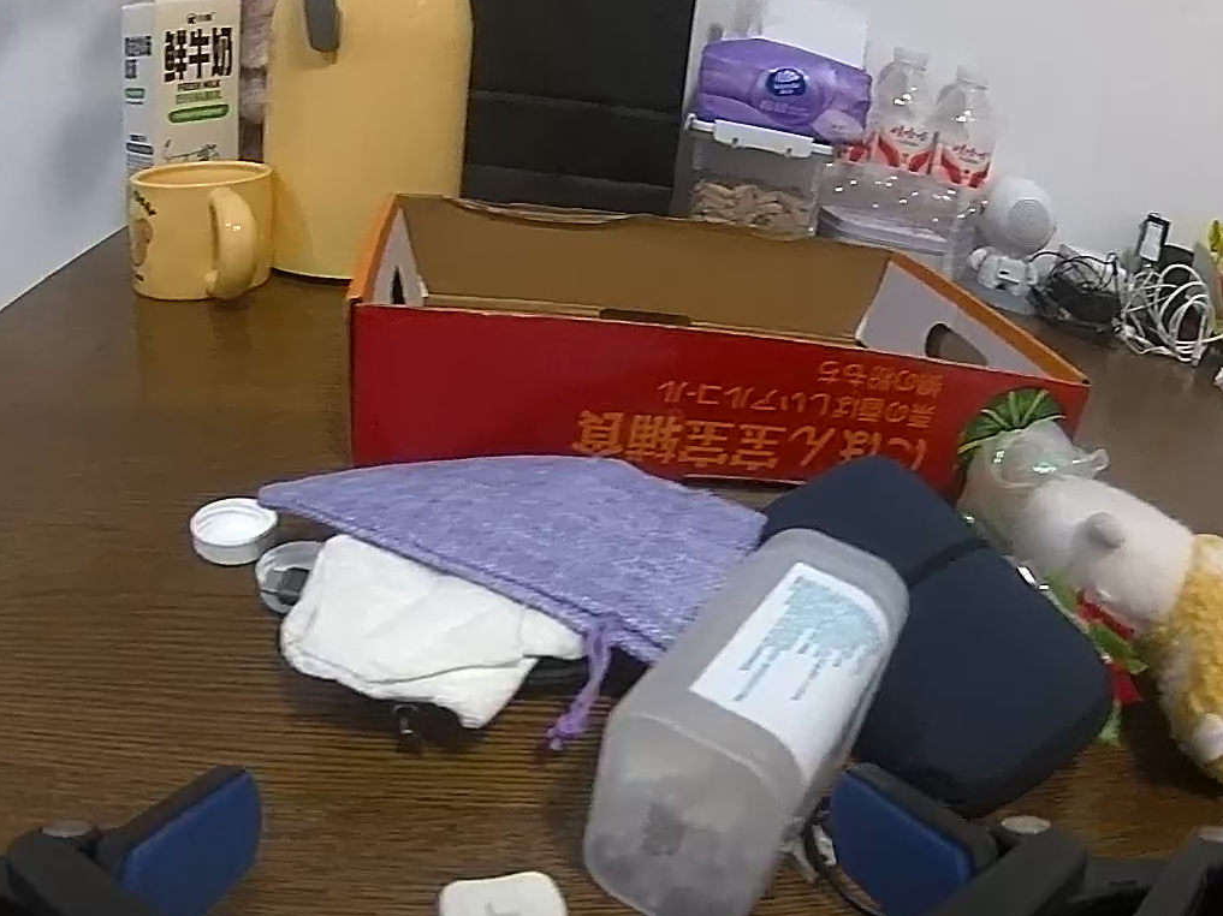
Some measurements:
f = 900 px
(1) True or false: the purple pouch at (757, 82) is not larger than the white cloth at (383, 624) in real life?
Solution: False
(2) If a loop walks image rows from top to bottom, which of the purple pouch or the translucent bottle at (730, 738) does it hit last?
Solution: The translucent bottle
(3) Is it false that the white cloth at (383, 624) is bigger than the purple pouch in real life?
Solution: Yes
